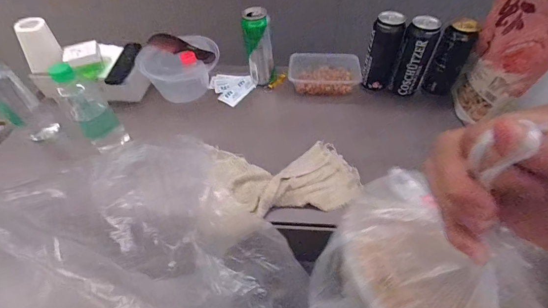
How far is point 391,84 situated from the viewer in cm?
63.4

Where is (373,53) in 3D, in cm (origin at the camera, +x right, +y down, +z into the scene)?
(21.9, -22.0, 60.2)

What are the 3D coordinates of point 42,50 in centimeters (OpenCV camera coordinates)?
(-52.0, -23.4, 64.8)

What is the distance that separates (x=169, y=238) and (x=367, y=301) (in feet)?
0.75

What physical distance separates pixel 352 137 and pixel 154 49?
526 mm

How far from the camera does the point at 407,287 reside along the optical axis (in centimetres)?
18.5

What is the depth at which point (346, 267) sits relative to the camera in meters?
0.22

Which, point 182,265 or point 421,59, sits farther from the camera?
point 421,59

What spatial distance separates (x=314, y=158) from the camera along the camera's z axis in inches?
21.21

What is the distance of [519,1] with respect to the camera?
18.38 inches

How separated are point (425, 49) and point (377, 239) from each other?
0.49m

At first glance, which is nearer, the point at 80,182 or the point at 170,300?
the point at 170,300

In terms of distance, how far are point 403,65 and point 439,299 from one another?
53.2cm

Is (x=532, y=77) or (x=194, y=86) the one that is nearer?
(x=532, y=77)

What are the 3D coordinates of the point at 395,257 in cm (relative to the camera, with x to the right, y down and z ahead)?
(8.9, 7.6, 19.9)

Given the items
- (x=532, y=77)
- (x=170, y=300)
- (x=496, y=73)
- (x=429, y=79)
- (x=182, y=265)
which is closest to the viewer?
(x=170, y=300)

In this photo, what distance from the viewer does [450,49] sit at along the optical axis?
57.0 cm

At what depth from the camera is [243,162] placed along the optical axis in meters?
0.55

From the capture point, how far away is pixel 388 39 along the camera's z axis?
0.57 m

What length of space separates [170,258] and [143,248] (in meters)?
0.03

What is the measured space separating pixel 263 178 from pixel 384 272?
1.122 feet

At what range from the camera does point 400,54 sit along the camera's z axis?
1.906 feet

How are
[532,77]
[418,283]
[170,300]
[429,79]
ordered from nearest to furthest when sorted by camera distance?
[418,283], [170,300], [532,77], [429,79]
